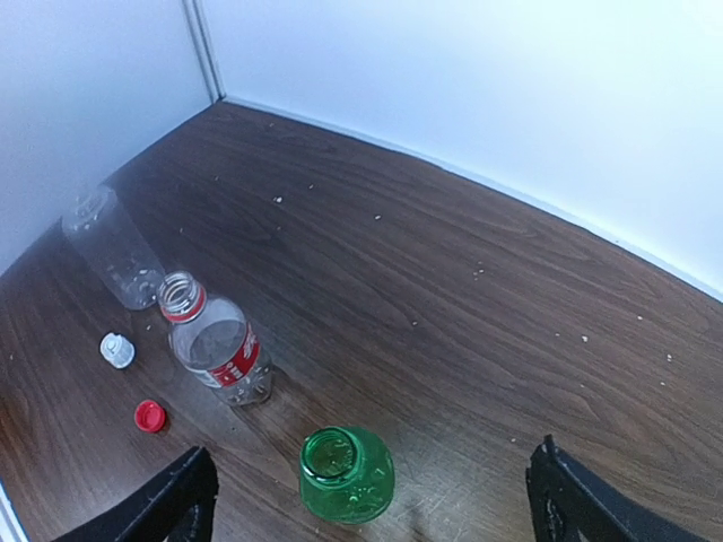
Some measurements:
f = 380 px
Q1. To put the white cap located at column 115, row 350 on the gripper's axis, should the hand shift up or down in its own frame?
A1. down

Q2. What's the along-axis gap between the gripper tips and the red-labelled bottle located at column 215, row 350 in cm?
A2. 14.0 cm

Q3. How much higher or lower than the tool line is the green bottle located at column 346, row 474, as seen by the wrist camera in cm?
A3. down 6.2 cm

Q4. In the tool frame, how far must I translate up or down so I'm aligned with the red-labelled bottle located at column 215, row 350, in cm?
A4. down 6.3 cm

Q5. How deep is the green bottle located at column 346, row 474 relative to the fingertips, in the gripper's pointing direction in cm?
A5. 4.4 cm

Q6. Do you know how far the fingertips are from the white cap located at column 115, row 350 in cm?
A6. 36.9 cm

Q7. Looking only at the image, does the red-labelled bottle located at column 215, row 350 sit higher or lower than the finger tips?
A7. higher

